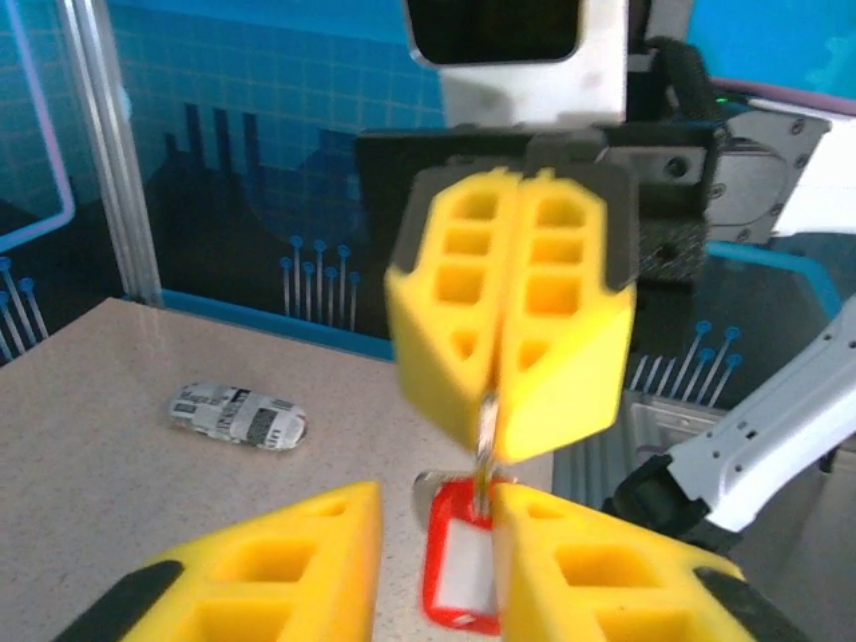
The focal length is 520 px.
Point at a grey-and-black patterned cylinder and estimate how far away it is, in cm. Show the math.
Position in the image: (241, 416)
Opposite edges: (171, 402), (305, 429)
Span in pixels = √((305 - 171)² + (429 - 402)²) = 137 px
Actual span ≈ 15.8 cm
Distance = focal length · actual span / span in pixels = 520 · 15.8 / 137 = 60.0 cm
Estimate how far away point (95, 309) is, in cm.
78.2
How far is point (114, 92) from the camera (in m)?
0.69
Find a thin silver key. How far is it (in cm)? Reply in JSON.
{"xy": [484, 427], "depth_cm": 9.0}
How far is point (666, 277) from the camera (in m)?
0.15
